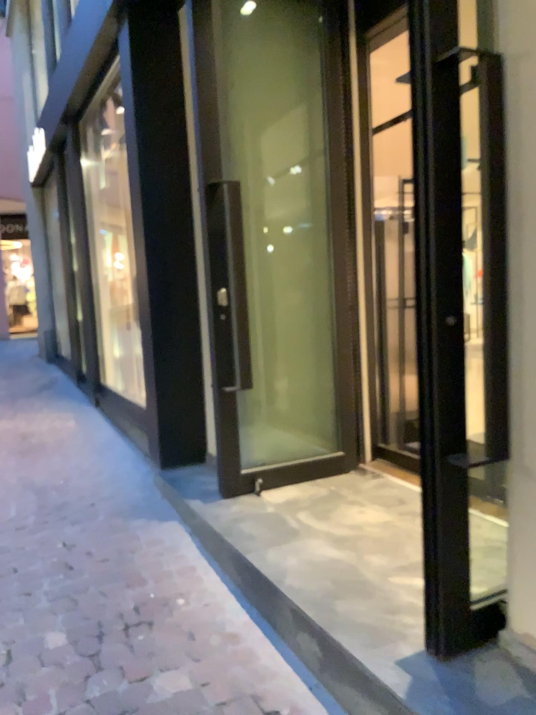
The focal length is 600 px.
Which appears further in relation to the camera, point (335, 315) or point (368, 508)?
point (335, 315)

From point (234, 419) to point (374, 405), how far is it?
2.35 feet

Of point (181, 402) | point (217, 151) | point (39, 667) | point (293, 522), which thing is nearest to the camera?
point (39, 667)

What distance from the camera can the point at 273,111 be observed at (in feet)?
10.4

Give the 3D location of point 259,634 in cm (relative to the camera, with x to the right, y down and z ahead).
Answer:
(-2, 98, 208)

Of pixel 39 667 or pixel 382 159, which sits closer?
pixel 39 667

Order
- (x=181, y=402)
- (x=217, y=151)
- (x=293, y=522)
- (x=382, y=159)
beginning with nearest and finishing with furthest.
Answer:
(x=293, y=522) < (x=217, y=151) < (x=382, y=159) < (x=181, y=402)

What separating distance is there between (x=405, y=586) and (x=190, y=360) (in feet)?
6.46

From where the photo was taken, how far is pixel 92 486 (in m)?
3.50

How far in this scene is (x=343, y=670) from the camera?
5.56 feet

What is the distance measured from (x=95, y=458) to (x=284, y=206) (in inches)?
82.5

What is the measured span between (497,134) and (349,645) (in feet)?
4.68

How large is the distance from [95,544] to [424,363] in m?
1.92

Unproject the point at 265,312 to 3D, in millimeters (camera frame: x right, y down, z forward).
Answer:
(-8, -196, 3203)

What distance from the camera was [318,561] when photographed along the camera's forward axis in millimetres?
2221

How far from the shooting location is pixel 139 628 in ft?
7.03

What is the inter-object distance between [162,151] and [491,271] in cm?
240

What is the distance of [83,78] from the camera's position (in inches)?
169

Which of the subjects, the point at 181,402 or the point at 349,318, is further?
the point at 181,402

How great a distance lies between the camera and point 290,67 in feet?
10.3

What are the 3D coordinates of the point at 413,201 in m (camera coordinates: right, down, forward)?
(0.37, -0.37, 1.51)

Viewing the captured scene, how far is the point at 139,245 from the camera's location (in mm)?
3434

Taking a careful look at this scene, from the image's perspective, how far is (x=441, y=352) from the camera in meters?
1.54
